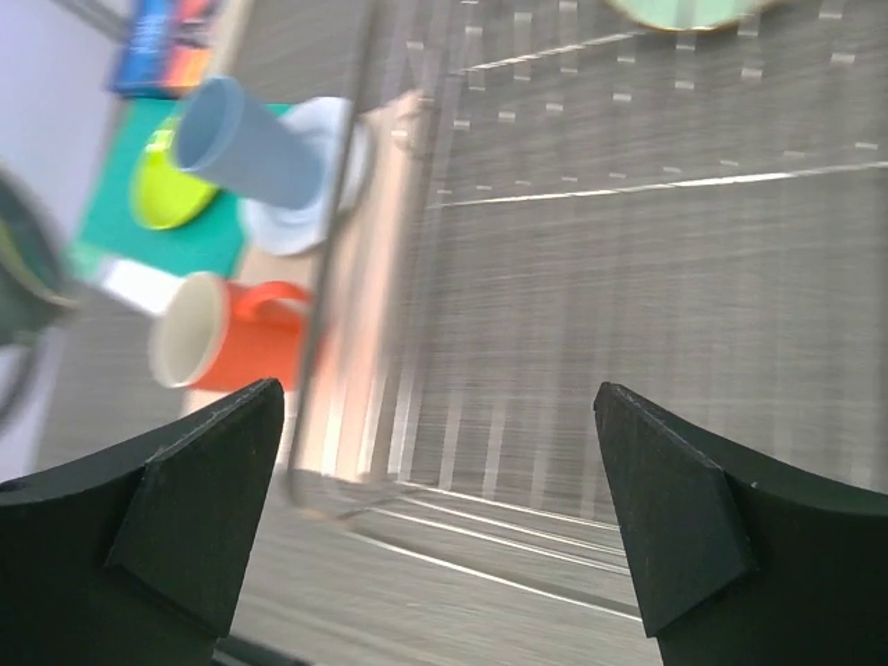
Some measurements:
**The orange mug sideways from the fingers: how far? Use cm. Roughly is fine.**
left: 14

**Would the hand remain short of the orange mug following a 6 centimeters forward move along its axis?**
Yes

